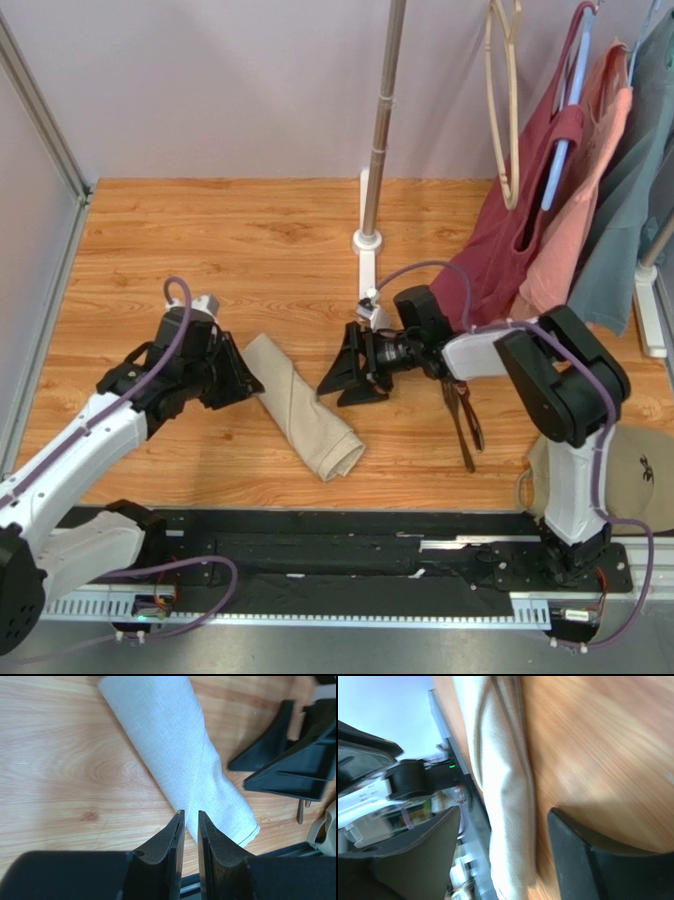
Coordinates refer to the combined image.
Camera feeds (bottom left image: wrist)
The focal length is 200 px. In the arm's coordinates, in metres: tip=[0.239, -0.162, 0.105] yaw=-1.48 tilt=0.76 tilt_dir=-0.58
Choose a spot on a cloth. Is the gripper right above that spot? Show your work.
Cloth: pixel (177, 755)
Spot straight below the gripper: (146, 783)
Error right in the picture ≈ 0.025 m
Error up in the picture ≈ 0.033 m
Picture right, in the arm's axes = (cos(yaw), sin(yaw)) = (cos(-1.48), sin(-1.48)) = (0.091, -0.996)
Picture up, in the arm's axes = (-sin(yaw), cos(yaw)) = (0.996, 0.091)
Move = error right × picture right + error up × picture up = 0.025 × (0.091, -0.996) + 0.033 × (0.996, 0.091) = (0.035, -0.022) m
Target = tip + move = (0.239, -0.162) + (0.035, -0.022) = (0.274, -0.184) m
Distance to move = √(0.035² + (-0.022)²) = 0.041 m
Lined up (within 0.02 m)? 0.041 ≥ 0.02, so no
